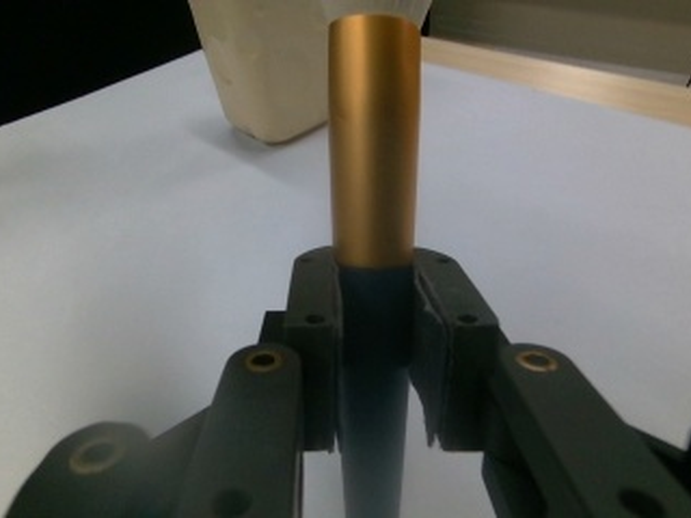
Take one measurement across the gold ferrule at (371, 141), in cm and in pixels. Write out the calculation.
Actual span ≈ 1.4 cm
Opposite edges: (331, 141), (417, 141)
Span in the image = 417 - 331 = 86 px
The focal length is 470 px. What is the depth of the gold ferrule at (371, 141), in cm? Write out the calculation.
Depth = focal length × actual span / span in the image = 470 × 1.4 / 86 = 7.7 cm
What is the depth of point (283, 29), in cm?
30.5
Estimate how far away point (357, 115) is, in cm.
7.4
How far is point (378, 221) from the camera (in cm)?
7.8
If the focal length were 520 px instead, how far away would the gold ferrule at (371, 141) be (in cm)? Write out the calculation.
Depth = focal length × actual span / span in the image = 520 × 1.4 / 86 = 8.5 cm
